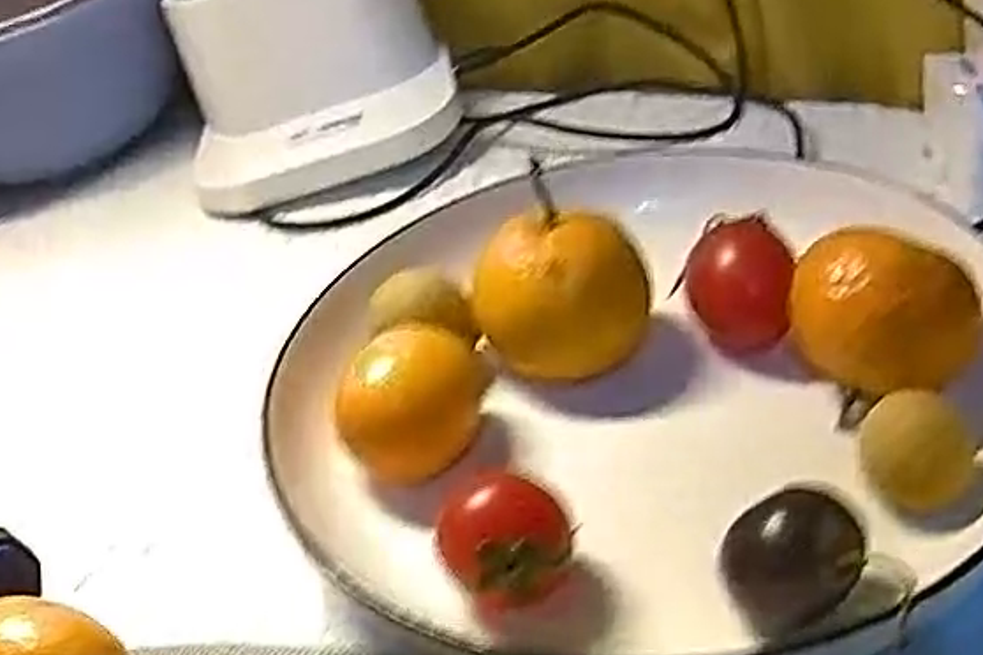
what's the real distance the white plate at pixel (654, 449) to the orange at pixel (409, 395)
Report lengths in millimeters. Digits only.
56
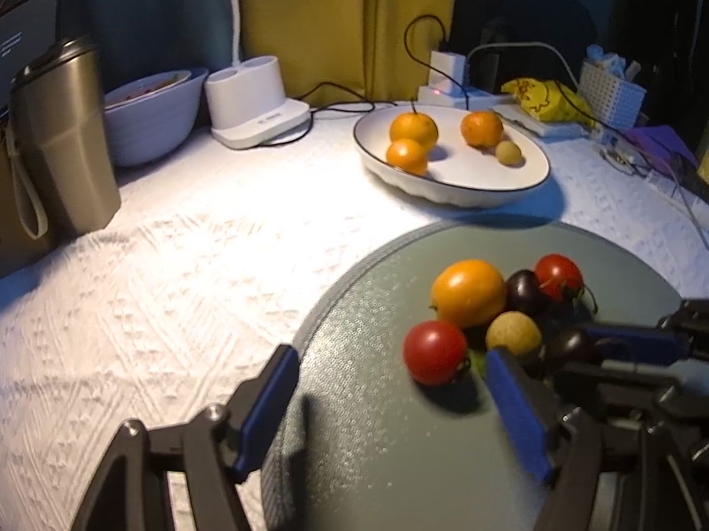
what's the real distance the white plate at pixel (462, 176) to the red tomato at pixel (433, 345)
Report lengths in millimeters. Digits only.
176
